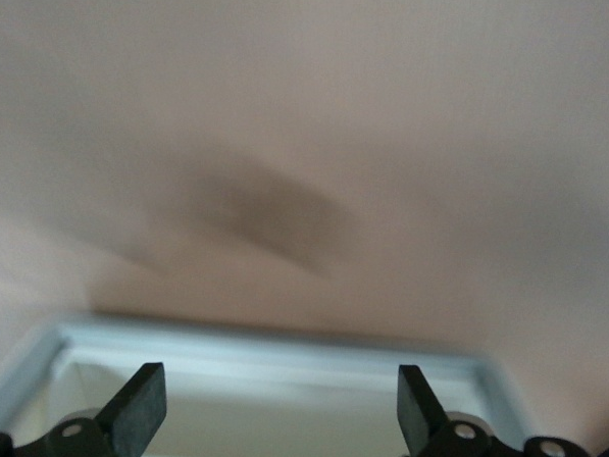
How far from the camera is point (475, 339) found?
0.811 feet

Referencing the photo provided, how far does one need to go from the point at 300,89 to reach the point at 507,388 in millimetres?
205

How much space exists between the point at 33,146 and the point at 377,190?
0.175m

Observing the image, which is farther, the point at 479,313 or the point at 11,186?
the point at 479,313

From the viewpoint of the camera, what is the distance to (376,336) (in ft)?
0.820

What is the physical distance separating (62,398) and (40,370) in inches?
0.90

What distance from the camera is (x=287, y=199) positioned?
0.675 ft

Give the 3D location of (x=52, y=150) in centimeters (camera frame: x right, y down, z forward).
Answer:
(-12.7, -3.9, 19.9)

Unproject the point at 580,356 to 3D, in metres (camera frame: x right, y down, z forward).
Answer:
(0.179, 0.083, 0.250)

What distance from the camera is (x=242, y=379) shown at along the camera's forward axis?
256 millimetres

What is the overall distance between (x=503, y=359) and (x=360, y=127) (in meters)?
0.184

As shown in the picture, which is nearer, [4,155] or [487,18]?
[487,18]

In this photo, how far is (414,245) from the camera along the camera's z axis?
216 mm

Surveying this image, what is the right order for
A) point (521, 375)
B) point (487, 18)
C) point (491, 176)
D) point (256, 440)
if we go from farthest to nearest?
point (256, 440), point (521, 375), point (491, 176), point (487, 18)

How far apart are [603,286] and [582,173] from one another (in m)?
0.076

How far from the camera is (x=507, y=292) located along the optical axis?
0.228 metres

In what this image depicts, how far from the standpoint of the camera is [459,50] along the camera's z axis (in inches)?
6.58

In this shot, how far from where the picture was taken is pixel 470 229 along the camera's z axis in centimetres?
20.9

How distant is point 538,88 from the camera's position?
17.3cm

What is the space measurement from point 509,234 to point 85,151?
22.4cm

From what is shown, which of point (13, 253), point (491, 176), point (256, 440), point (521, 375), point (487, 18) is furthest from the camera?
point (256, 440)

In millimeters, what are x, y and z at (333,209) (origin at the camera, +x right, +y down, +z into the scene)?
(15, -10, 207)
